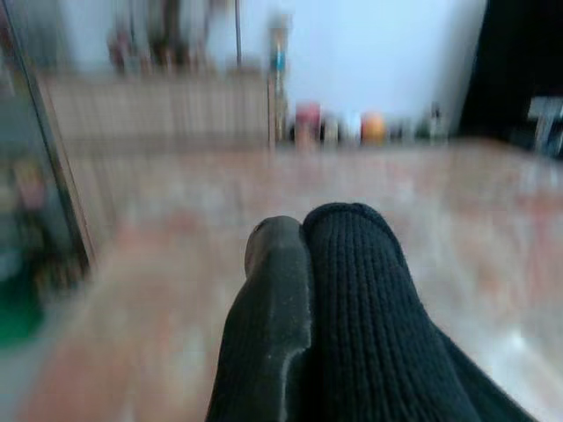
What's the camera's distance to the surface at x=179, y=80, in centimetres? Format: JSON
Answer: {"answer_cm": 91.2}
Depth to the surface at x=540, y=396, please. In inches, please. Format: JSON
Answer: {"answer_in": 8.8}
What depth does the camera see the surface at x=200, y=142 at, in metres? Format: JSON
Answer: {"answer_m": 0.997}
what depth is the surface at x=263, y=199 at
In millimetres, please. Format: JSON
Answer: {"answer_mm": 522}
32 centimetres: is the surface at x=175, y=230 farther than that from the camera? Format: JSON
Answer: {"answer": true}
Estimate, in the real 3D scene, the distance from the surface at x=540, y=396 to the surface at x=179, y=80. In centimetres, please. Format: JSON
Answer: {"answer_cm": 92.8}
